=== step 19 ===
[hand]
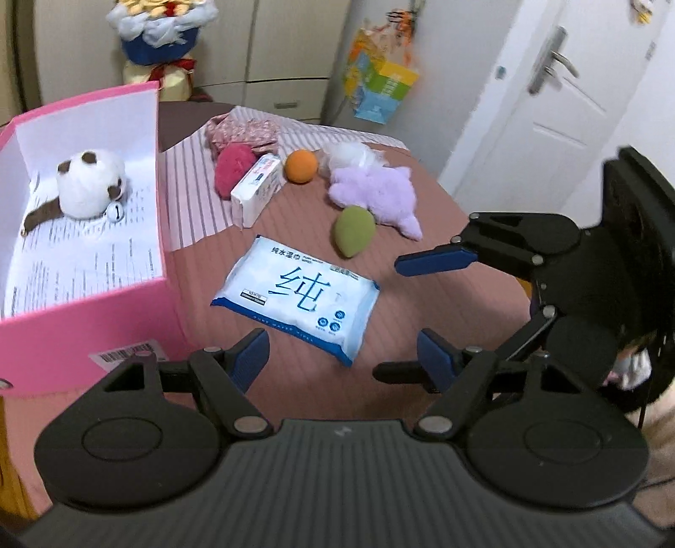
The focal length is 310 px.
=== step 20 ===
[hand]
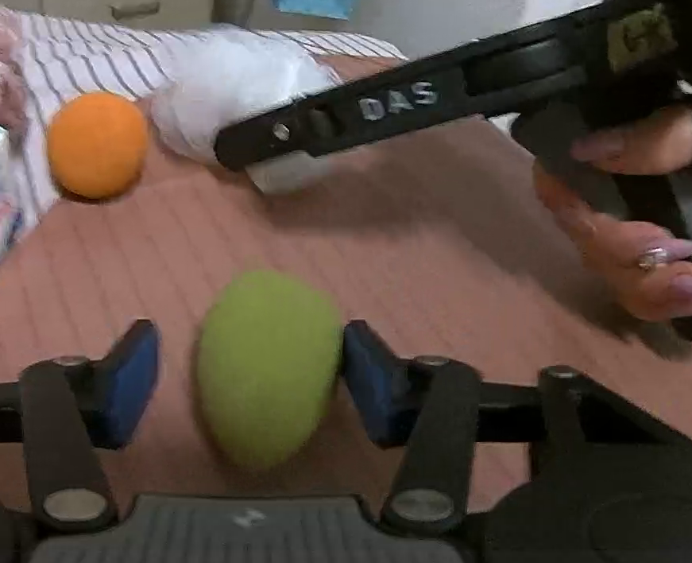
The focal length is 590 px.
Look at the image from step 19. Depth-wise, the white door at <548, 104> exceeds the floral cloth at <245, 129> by 14.4 in.
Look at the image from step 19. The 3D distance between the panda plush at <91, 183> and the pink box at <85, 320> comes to 7.3 in.
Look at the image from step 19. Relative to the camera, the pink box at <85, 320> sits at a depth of 4.6 in.
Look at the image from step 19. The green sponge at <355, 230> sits 12.1 in from the camera.
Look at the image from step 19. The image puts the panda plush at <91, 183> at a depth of 8.9 in.
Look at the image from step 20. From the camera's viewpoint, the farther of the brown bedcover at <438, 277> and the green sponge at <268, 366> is the brown bedcover.
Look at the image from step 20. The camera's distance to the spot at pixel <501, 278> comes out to 9.4 in.
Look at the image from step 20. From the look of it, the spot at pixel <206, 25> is 41.9 in from the camera.
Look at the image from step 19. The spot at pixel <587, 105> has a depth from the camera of 29.4 in.
